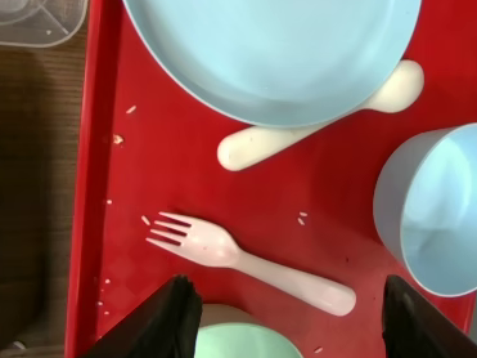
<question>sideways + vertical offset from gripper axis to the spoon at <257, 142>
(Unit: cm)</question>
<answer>To center the spoon at <257, 142> on the tool axis, the gripper moves 1.9 cm to the left and 3.4 cm down.</answer>
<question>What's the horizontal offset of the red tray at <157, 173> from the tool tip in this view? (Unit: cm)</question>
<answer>It's 7.5 cm to the left.</answer>
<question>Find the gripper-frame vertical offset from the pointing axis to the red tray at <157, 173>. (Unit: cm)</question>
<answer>The gripper's vertical error to the red tray at <157, 173>, expressed in its own frame, is 4.3 cm down.</answer>
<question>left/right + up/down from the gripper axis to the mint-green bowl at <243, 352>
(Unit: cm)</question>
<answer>The gripper should go 2.9 cm to the left and 15.6 cm down.</answer>
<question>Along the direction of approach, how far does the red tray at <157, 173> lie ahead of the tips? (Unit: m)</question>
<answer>Around 0.134 m forward.</answer>
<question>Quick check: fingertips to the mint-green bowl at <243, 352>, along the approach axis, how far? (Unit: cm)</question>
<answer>Around 10.7 cm forward.</answer>
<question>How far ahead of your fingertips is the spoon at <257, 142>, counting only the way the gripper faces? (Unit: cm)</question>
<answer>15.5 cm in the pointing direction.</answer>
